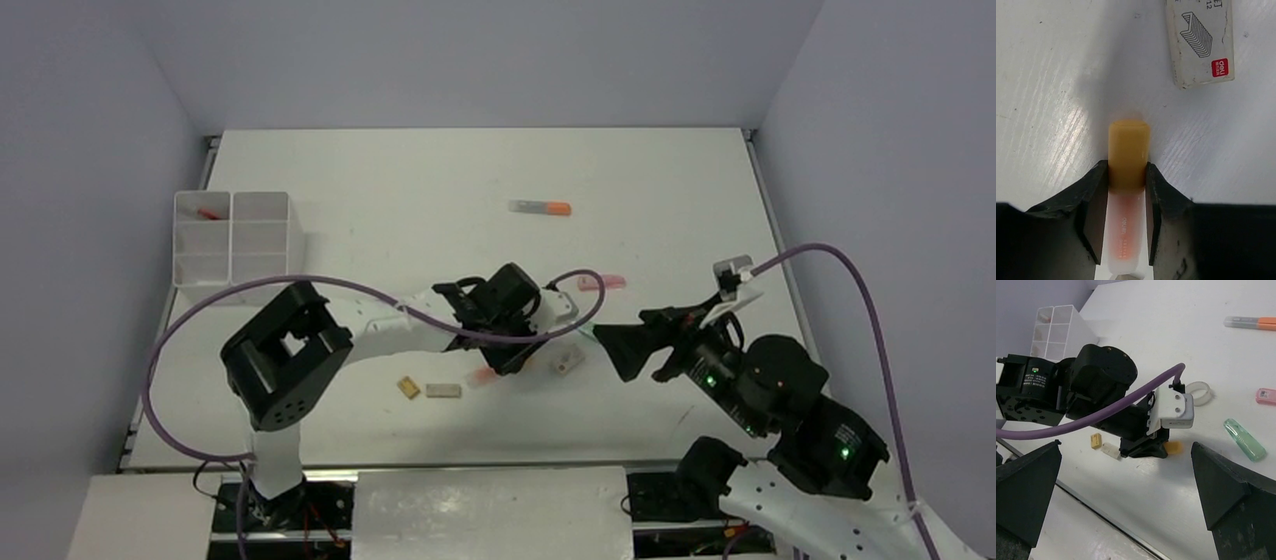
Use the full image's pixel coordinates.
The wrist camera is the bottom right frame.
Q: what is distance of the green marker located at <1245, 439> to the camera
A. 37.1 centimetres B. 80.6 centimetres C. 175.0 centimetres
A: A
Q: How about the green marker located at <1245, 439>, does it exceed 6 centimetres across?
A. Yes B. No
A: B
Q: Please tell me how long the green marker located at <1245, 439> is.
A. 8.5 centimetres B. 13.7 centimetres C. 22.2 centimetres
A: A
